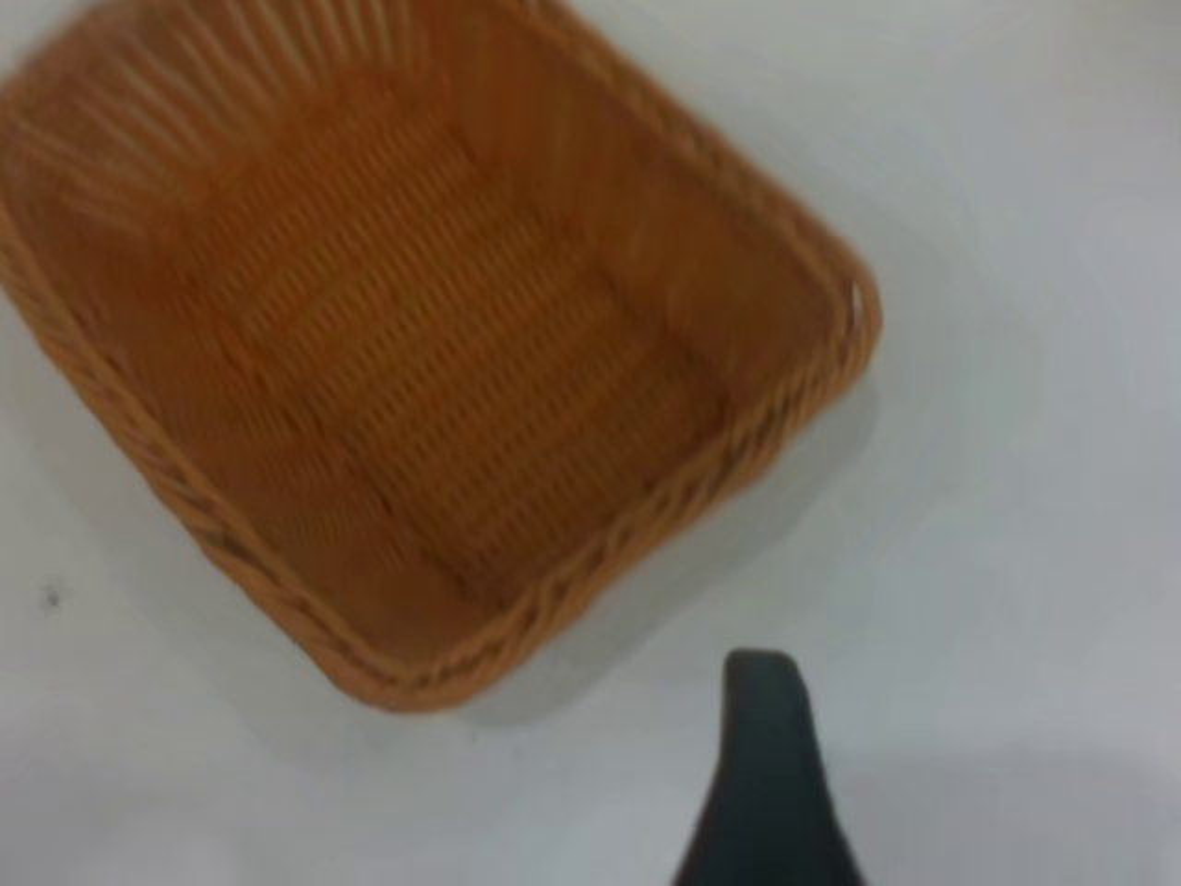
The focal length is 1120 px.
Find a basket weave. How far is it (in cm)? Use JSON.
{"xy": [419, 303], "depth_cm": 43.5}
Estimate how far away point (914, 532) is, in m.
0.395
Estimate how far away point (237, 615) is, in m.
0.414
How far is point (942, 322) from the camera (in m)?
0.422
